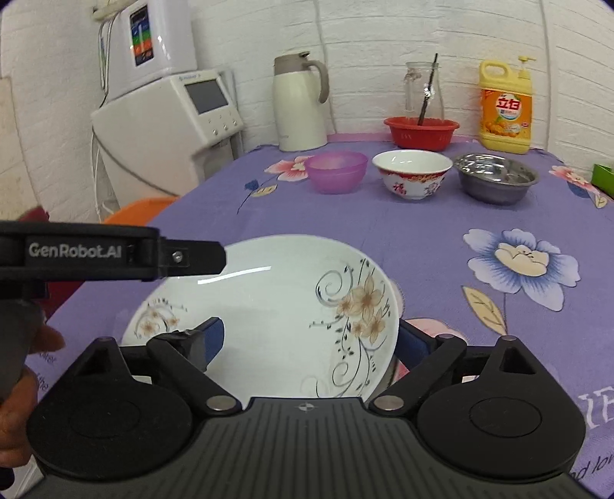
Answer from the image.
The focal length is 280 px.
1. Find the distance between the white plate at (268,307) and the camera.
16.1 centimetres
